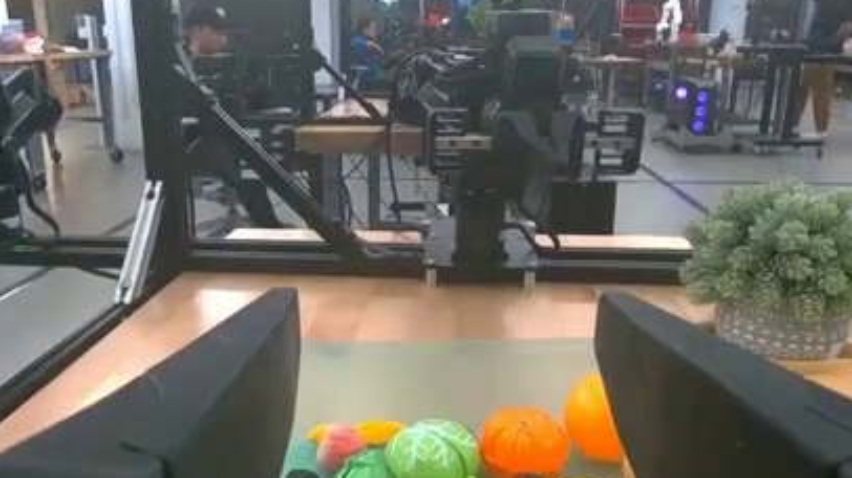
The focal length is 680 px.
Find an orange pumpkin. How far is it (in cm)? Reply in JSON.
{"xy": [525, 441], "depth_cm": 39.8}
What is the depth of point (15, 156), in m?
0.789
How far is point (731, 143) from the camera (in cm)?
514.9
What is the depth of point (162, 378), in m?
0.075
